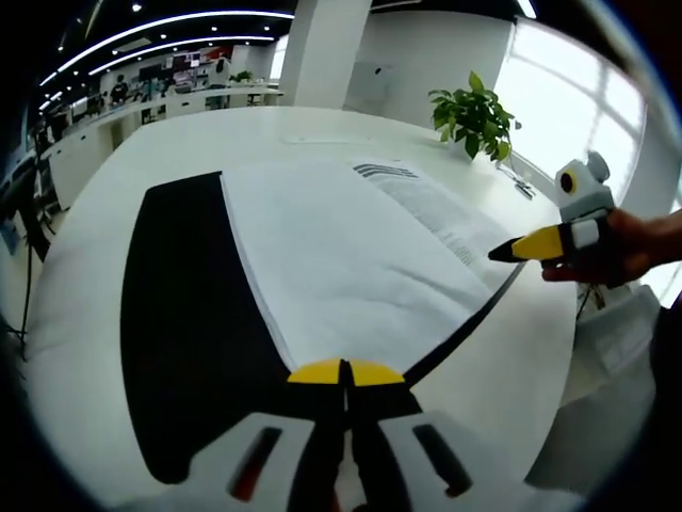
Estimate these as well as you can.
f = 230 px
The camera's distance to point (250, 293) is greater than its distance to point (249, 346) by 2.6 centimeters.
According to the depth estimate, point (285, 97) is 230.3 centimeters from the camera.
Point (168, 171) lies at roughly 25.0 centimeters from the camera.
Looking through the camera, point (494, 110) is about 59.6 centimeters away.
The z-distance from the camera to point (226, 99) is 315.1 centimeters.
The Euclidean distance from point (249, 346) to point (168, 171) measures 31.2 centimeters.
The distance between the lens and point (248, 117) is 56.1 centimeters.
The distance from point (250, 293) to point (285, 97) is 306.9 centimeters.
